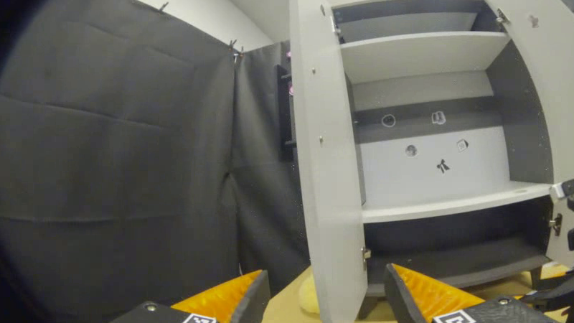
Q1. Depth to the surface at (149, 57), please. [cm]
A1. about 85.2 cm

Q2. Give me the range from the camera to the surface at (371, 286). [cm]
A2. about 44.2 cm

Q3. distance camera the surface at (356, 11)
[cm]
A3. about 58.1 cm

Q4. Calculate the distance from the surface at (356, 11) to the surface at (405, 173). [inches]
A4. about 25.3 in

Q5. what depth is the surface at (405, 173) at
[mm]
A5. about 661 mm

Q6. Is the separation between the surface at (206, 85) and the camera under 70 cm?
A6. no

